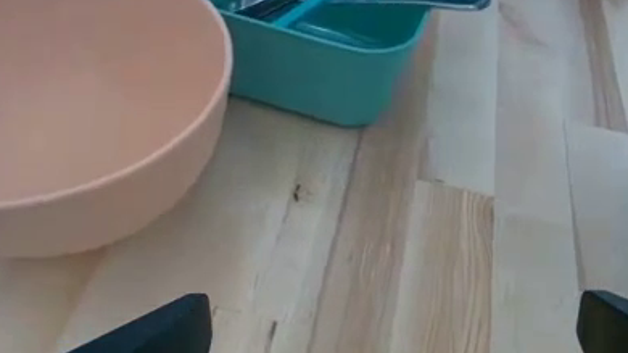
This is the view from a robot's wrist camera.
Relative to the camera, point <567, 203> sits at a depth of 277 mm.
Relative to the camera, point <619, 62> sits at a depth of 370 mm.
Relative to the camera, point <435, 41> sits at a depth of 366 mm.
